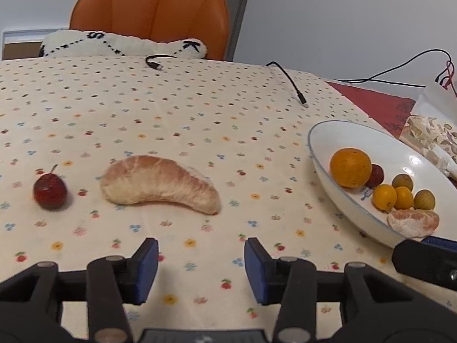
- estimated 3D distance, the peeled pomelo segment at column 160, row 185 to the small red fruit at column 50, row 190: 0.081 metres
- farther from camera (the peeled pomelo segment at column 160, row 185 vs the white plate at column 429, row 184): The white plate
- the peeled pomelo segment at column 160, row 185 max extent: 0.087 metres
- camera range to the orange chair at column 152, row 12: 0.866 metres
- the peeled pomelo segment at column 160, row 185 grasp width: 0.036 metres
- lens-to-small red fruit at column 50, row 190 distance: 0.194 metres
